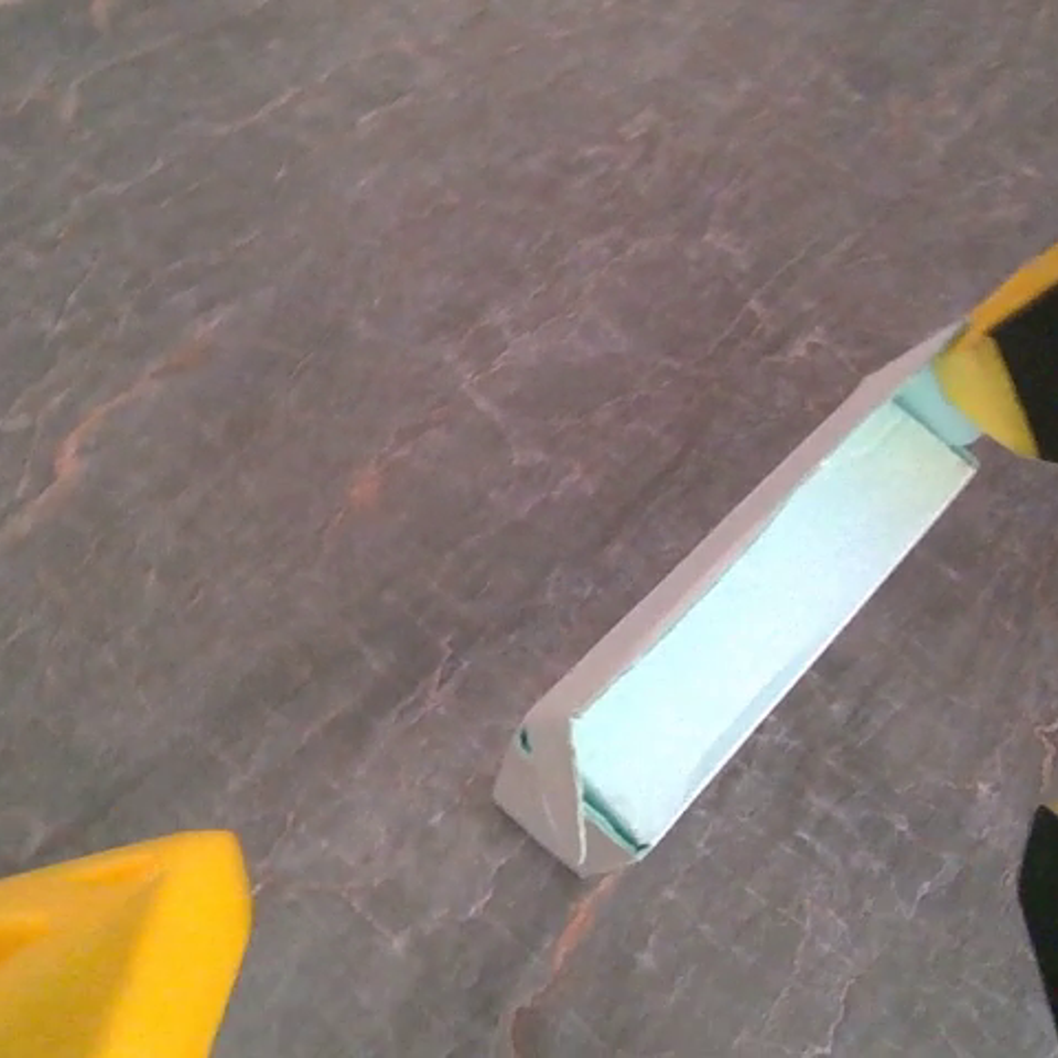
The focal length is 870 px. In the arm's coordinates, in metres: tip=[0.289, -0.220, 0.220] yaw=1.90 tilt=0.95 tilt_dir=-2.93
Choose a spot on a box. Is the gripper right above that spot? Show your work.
Box: pixel (741, 629)
Spot straight below the gripper: (542, 942)
Gap right in the picture ≈ 0.041 m
Gap up in the picture ≈ 0.065 m
Picture right, in the arm's axes = (cos(yaw), sin(yaw)) = (cos(1.90), sin(1.90)) = (-0.323, 0.946)
Picture up, in the arm's axes = (-sin(yaw), cos(yaw)) = (-0.946, -0.323)
Move = gap right × picture right + gap up × picture up = 0.041 × (-0.323, 0.946) + 0.065 × (-0.946, -0.323) = (-0.075, 0.018) m
Goal = tip + move = (0.289, -0.220) + (-0.075, 0.018) = (0.214, -0.202) m
Distance to move = √((-0.075)² + 0.018²) = 0.077 m
Lined up (within 0.02 m)? 0.077 ≥ 0.02, so no
